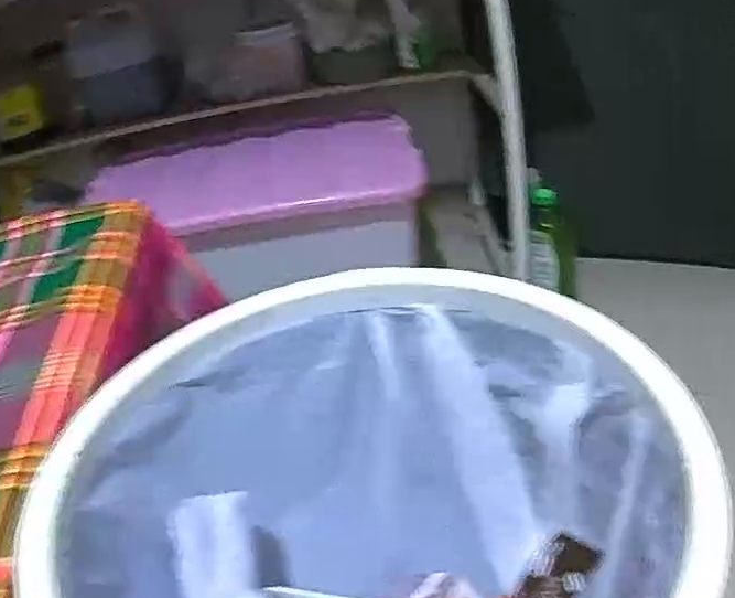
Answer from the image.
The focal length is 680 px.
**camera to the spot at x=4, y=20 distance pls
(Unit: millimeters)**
The camera is 1066mm from the spot at x=4, y=20.

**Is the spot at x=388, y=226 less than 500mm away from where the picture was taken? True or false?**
False

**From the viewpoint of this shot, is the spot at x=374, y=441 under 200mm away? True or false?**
False

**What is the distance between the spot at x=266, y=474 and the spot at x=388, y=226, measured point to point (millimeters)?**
Roughly 642mm.

